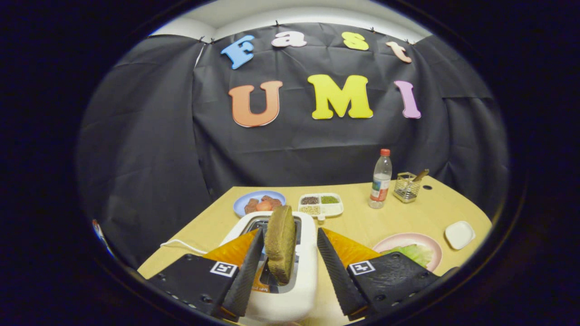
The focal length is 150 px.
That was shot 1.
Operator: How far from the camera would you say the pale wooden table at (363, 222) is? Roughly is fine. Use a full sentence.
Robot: The range from the camera to the pale wooden table at (363, 222) is 384 millimeters.
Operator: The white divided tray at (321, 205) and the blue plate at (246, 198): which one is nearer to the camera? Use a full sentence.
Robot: When the white divided tray at (321, 205) and the blue plate at (246, 198) are compared by distance to the camera, the closer is the white divided tray.
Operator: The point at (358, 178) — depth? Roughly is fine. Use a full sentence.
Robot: The point at (358, 178) sits 810 millimeters from the camera.
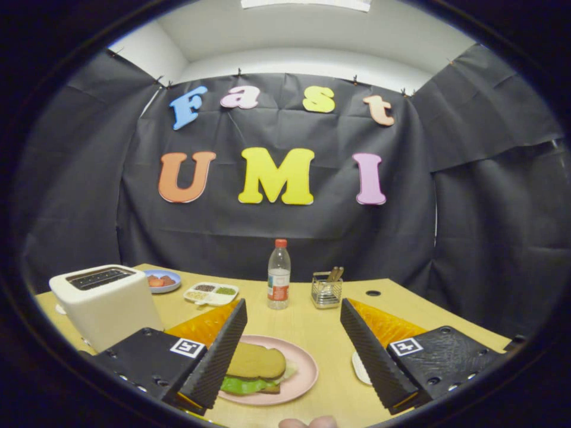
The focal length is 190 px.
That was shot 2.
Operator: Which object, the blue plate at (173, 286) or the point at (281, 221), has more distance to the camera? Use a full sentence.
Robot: Out of the blue plate at (173, 286) and the point at (281, 221), the one further from the camera is the point at (281, 221).
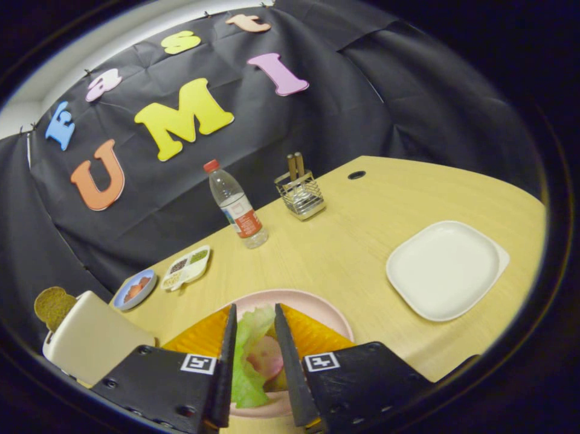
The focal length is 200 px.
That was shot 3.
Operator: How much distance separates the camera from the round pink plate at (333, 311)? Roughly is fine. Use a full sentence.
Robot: The depth of the round pink plate at (333, 311) is 175 millimeters.
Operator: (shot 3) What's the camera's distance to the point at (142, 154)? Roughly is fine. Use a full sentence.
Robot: The range from the camera to the point at (142, 154) is 578 millimeters.
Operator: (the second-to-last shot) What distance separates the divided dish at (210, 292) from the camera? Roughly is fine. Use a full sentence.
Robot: The divided dish at (210, 292) sits 535 millimeters from the camera.
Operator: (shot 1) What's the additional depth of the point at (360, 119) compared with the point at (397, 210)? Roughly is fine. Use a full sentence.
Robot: The front-to-back separation from the point at (397, 210) back to the point at (360, 119) is 324 millimeters.
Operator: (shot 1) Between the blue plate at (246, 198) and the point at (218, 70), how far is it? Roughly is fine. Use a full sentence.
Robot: The distance separating the point at (218, 70) and the blue plate at (246, 198) is roughly 917 millimeters.
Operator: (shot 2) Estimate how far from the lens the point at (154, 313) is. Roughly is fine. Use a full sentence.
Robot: The range from the camera to the point at (154, 313) is 265 millimeters.
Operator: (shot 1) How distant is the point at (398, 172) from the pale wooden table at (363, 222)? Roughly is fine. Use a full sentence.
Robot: distance from the pale wooden table at (363, 222) to the point at (398, 172) is roughly 639 millimeters
